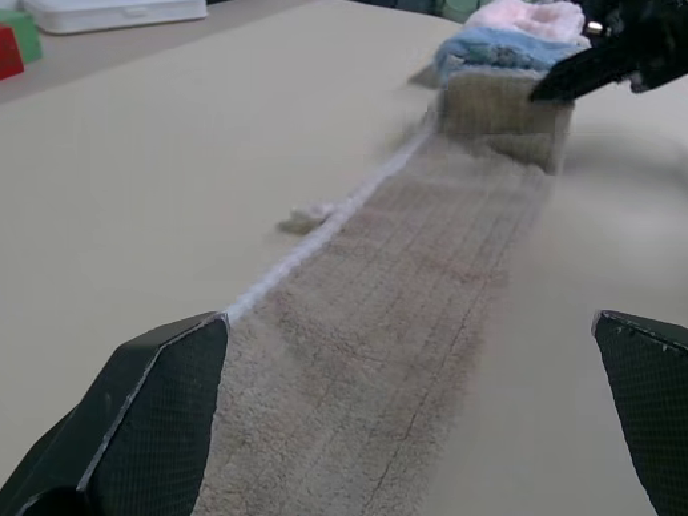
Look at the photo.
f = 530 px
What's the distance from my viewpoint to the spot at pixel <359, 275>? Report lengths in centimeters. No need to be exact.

26 cm

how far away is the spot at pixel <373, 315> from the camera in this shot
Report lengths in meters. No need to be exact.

0.24 m

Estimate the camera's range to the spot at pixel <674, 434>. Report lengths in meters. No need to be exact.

0.07 m

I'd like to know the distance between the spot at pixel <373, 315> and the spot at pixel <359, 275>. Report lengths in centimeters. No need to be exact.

3 cm

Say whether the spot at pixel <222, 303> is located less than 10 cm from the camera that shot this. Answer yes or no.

No

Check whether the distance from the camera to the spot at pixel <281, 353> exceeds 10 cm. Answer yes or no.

Yes

